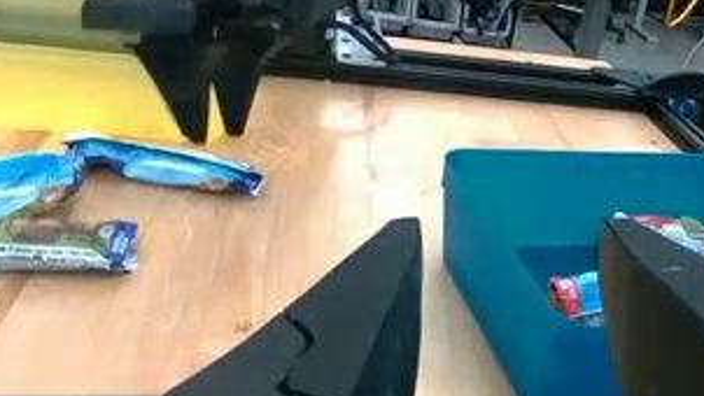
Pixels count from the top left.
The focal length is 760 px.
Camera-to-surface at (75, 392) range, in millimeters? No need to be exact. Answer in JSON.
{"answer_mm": 357}

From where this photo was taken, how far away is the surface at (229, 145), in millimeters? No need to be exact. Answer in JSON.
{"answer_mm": 600}

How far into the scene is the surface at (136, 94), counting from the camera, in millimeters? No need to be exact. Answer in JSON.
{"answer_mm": 577}

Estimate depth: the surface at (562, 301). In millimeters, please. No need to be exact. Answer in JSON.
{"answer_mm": 403}

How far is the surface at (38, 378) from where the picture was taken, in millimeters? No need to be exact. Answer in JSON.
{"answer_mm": 363}

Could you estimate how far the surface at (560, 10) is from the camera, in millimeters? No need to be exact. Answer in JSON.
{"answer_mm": 2684}

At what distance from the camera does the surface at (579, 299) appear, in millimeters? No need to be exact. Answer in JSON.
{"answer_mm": 405}

